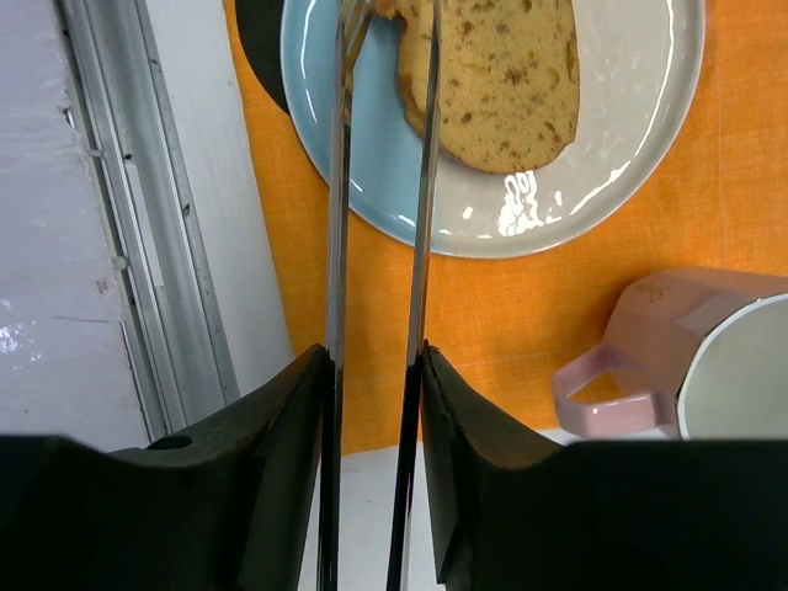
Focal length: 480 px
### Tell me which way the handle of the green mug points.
The mug is pink; its handle points left.

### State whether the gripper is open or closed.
The gripper is open, with a gap between its two fingers.

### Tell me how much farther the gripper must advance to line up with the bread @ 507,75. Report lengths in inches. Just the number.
5.6

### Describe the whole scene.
A gripper reaches over a table partly covered by an orange cloth. A plate holding a piece of bread sits at the top, and a mug lies on its side at the right. A metal track runs along a white surface on the left.

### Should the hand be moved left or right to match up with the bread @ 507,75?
right

